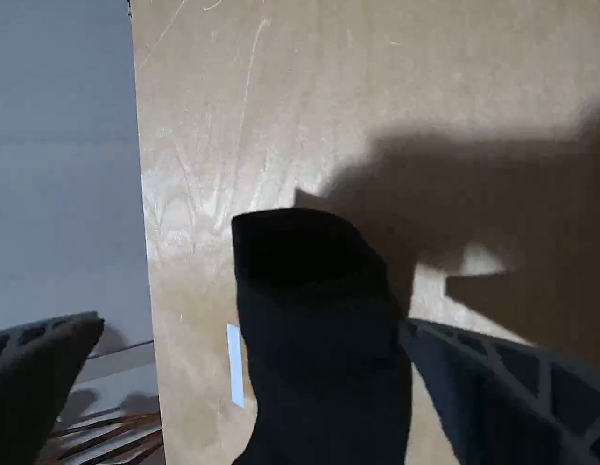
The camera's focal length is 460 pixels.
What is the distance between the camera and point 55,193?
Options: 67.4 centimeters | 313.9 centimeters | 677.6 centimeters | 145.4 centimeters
145.4 centimeters
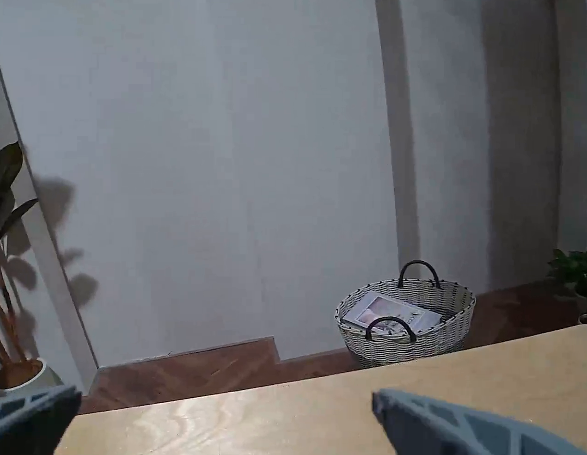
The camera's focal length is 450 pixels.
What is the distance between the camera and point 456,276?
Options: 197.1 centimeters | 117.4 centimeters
197.1 centimeters
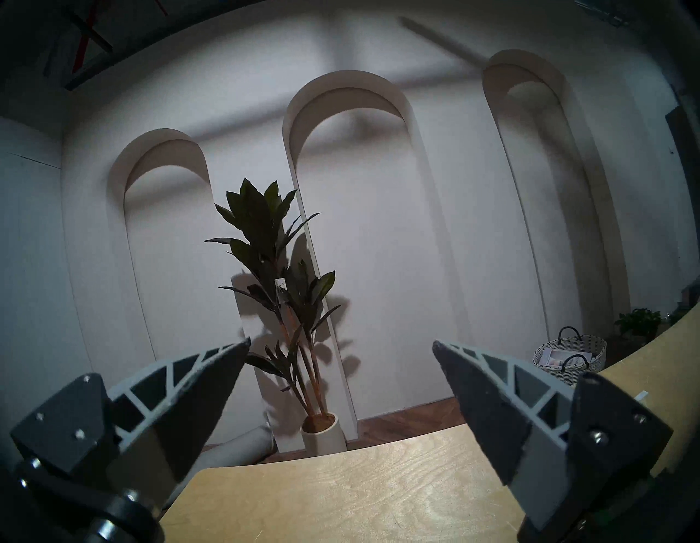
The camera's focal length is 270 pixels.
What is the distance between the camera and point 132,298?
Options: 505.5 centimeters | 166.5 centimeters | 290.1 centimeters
166.5 centimeters
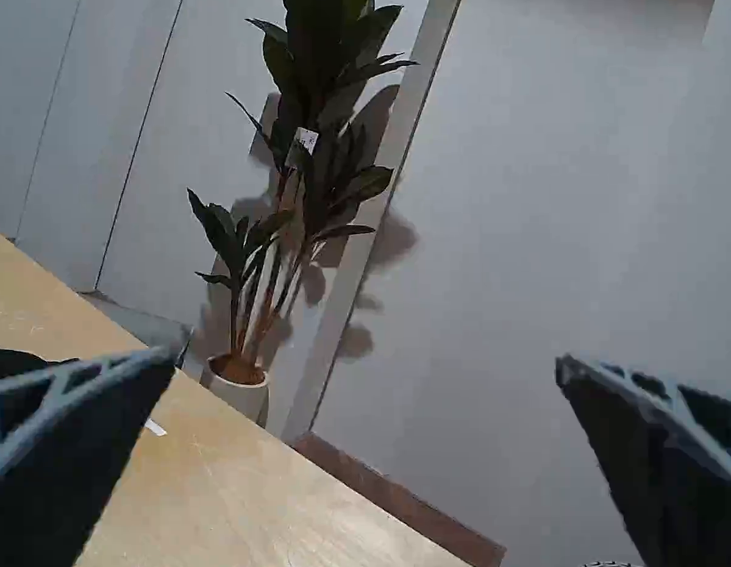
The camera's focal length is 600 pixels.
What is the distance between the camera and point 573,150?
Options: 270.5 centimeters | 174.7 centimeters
174.7 centimeters
